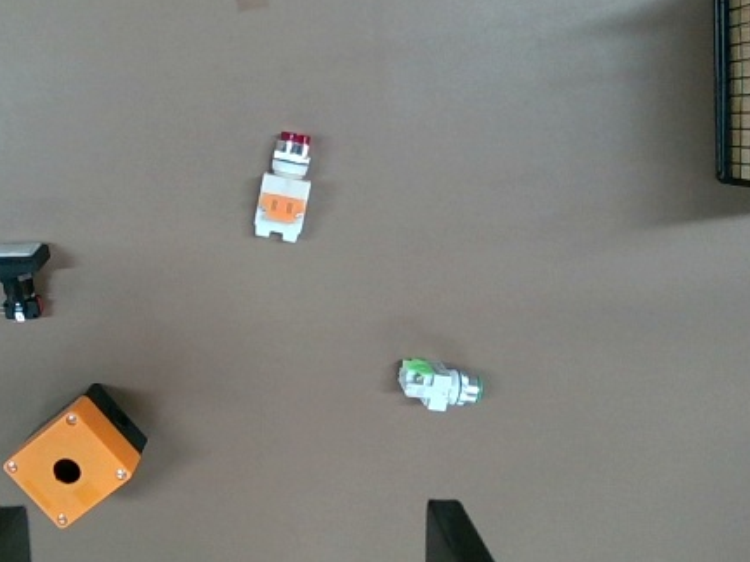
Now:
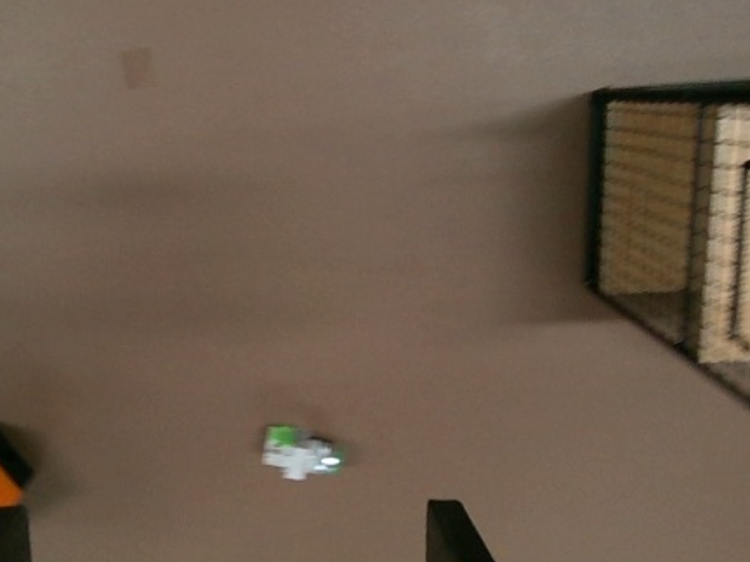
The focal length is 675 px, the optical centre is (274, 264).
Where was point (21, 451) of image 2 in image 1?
[132, 413]
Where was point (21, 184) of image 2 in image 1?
[129, 121]
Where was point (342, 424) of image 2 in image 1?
[480, 351]
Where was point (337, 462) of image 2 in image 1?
[478, 391]
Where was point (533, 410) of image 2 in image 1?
[675, 316]
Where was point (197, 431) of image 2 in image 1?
[324, 374]
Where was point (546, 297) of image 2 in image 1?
[680, 194]
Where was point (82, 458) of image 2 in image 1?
[201, 417]
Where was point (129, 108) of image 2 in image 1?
[241, 30]
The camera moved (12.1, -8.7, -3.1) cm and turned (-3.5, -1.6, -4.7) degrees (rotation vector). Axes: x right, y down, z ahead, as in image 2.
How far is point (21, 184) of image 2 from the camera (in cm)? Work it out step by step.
In image 1: (129, 121)
Lens distortion: small
With the camera's turn undone = (129, 121) rotated by (3.5, 1.6, 4.7) degrees = (161, 67)
Parallax in x = 161 - 21 = 140 px
Pixels from centre = 161 - 274 = -113 px
Depth = (focal length * move right - pixels from centre * move ahead) / parallax = (675 * 12.1 - (-113) * (-3.1)) / 140 = (8167.5 - 350.3) / 140 = 7817.2 / 140 = 55.8 cm
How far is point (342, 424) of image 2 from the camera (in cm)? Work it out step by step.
In image 1: (480, 351)
Lens distortion: small
With the camera's turn undone = (480, 351) rotated by (3.5, 1.6, 4.7) degrees = (493, 327)
Parallax in x = 493 - 342 = 151 px
Pixels from centre = 493 - 274 = 219 px
Depth = (focal length * move right - pixels from centre * move ahead) / parallax = (675 * 12.1 - 219 * (-3.1)) / 151 = (8167.5 - (-678.9)) / 151 = 8846.4 / 151 = 58.6 cm
